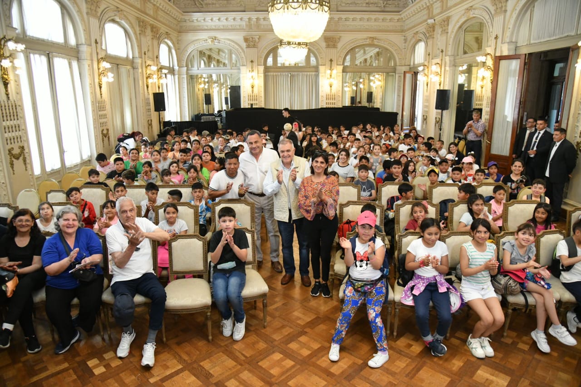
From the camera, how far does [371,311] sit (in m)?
3.45

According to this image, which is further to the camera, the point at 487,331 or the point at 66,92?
the point at 66,92

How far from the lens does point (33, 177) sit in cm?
741

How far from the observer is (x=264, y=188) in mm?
4414

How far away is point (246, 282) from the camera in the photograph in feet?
12.5

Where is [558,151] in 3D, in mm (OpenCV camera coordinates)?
(4535, -713, 6832)

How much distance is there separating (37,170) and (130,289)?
586 centimetres

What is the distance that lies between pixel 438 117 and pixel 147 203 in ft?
35.5

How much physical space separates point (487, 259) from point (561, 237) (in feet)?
3.40

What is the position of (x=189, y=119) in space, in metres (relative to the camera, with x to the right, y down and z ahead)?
(-4.63, -3.41, 18.62)

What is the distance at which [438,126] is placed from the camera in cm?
1322

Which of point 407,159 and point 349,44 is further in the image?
point 349,44

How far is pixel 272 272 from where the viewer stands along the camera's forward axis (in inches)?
198

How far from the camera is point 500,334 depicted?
12.3 ft

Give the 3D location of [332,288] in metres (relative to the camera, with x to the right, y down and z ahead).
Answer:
(0.45, 1.02, 4.36)

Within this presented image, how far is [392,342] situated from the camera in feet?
11.9

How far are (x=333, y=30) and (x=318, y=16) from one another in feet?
34.0

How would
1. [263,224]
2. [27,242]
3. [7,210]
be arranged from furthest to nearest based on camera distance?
[263,224] → [7,210] → [27,242]

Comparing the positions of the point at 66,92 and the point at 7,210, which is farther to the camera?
the point at 66,92

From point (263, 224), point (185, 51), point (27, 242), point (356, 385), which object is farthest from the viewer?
point (185, 51)

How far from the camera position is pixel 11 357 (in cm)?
342

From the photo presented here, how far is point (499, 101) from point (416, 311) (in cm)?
785

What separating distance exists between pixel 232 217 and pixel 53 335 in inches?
75.7
